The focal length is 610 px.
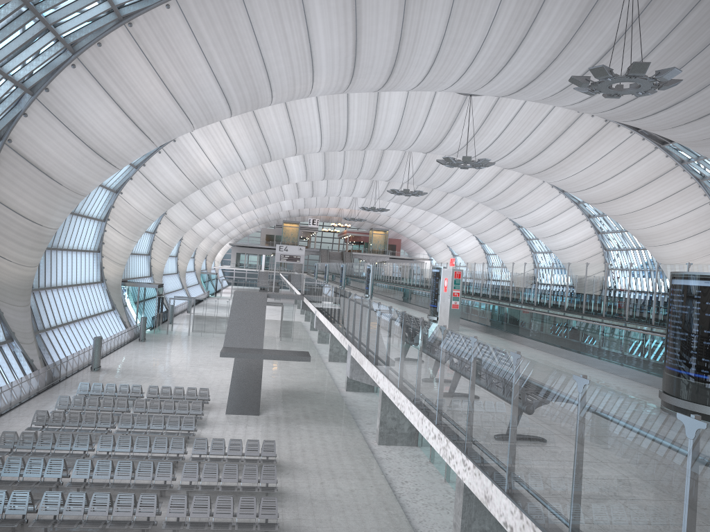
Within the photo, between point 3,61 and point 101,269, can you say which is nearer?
point 3,61

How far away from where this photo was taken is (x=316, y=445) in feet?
74.0

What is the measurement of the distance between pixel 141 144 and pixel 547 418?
28418 mm

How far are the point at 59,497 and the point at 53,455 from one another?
450 centimetres

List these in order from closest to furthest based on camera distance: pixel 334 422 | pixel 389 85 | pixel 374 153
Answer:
pixel 334 422 → pixel 389 85 → pixel 374 153

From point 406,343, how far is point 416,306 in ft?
61.8

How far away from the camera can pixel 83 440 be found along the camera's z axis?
19.1m

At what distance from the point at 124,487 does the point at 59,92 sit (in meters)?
16.0

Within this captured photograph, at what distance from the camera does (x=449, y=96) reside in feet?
141

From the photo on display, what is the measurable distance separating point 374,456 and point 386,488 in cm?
345

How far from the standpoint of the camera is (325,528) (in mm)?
15456

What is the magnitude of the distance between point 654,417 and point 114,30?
24.6 m

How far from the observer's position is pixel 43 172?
26403 mm

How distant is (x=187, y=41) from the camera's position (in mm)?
24673

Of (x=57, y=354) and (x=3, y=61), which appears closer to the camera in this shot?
(x=3, y=61)

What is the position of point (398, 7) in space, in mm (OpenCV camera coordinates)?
(1804, -10754, 25603)

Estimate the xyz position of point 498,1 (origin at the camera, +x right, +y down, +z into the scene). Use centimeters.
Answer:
(600, -1111, 2576)

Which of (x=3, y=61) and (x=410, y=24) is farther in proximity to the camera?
(x=410, y=24)

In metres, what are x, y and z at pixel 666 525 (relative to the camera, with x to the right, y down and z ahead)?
(1.41, 1.18, 2.79)

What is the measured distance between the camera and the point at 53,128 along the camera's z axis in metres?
25.2

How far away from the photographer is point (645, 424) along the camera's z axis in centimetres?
300

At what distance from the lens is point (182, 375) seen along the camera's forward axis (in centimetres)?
3405

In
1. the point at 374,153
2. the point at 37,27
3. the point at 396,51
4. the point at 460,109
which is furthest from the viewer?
the point at 374,153
